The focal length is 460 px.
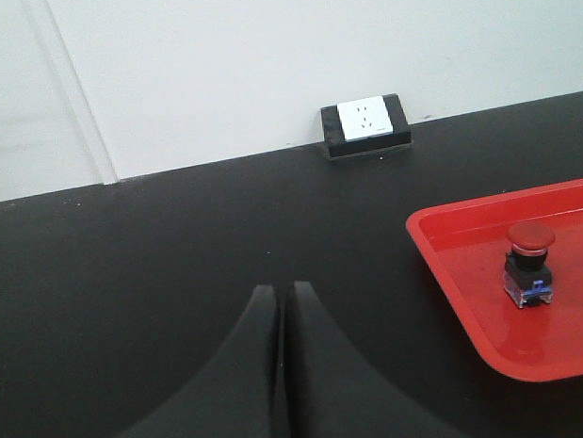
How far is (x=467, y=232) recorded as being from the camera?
56.4cm

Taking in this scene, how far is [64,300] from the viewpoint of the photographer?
1.977 ft

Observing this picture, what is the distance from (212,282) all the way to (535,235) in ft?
1.167

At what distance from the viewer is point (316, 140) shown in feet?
2.972

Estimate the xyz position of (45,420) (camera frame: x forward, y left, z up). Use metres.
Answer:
(0.441, 0.229, -0.187)

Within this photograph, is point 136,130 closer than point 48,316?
No

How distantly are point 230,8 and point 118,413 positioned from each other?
2.093ft

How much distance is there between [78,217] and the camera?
2.642ft

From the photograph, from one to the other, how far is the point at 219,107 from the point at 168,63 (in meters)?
0.118

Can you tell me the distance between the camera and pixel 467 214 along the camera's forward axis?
56.2 cm

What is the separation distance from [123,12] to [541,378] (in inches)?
30.59

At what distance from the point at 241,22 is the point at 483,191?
0.483m

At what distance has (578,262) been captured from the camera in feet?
1.603

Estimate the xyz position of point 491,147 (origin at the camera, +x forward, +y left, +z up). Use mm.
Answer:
(757, -322, 116)

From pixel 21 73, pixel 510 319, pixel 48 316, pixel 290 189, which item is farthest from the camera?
pixel 21 73

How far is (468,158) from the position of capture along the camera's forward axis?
2.410ft

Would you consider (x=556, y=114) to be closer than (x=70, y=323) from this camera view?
No

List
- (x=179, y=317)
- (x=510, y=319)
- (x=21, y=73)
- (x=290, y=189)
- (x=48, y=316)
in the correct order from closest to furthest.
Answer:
(x=510, y=319) → (x=179, y=317) → (x=48, y=316) → (x=290, y=189) → (x=21, y=73)

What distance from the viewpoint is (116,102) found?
846 millimetres

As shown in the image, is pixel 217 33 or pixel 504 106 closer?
pixel 217 33

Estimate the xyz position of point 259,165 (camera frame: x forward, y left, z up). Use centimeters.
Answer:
(86.2, 5.9, 10.0)

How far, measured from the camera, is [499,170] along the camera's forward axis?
0.688 meters
